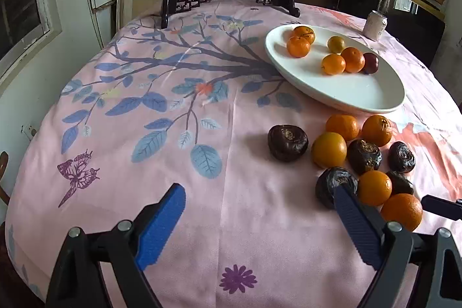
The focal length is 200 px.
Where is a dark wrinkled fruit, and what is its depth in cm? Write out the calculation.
Position in the image: (287, 140)
Edges: (268, 143), (308, 143)
Span in the image = 308 - 268 = 40 px
True span ~ 4.0 cm
Depth = focal length * true span / span in the image = 200 * 4.0 / 40 = 20.0 cm
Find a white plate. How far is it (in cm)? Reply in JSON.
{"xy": [379, 92], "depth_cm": 29.8}
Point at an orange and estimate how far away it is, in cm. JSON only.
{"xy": [375, 186], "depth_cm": 15.8}
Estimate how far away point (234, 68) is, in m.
0.289
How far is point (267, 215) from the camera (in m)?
0.158
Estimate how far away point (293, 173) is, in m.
0.188
